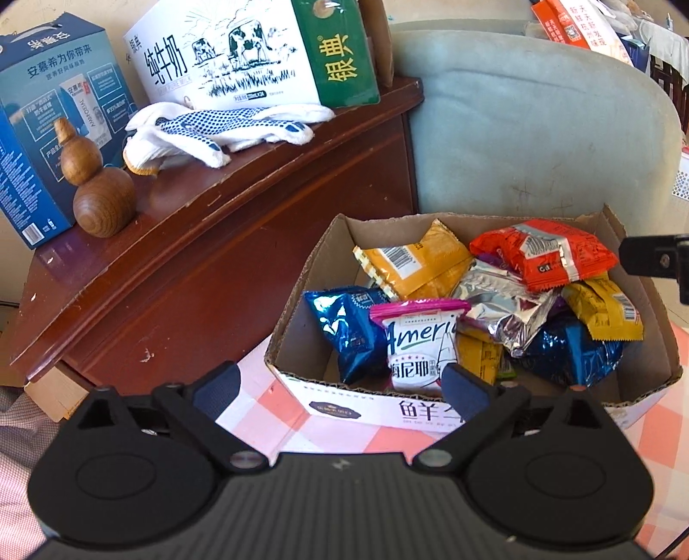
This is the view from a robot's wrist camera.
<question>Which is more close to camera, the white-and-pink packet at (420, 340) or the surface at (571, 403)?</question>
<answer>It's the surface at (571, 403).</answer>
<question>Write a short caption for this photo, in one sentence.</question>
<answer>A gripper reaches toward an open cardboard box of colourful snack packets on a checked tablecloth.</answer>
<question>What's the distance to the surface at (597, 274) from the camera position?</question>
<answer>The surface at (597, 274) sits about 18.5 cm away.</answer>
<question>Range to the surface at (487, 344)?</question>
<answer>I'd say 21.7 cm.</answer>
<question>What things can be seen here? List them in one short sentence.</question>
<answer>There are wrapped snack packets in a cardboard box, a wooden gourd, white and blue gloves, printed cartons, a reddish-brown wooden cabinet and a black gripper.</answer>
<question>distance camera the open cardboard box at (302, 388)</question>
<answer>About 21.4 cm from the camera.</answer>
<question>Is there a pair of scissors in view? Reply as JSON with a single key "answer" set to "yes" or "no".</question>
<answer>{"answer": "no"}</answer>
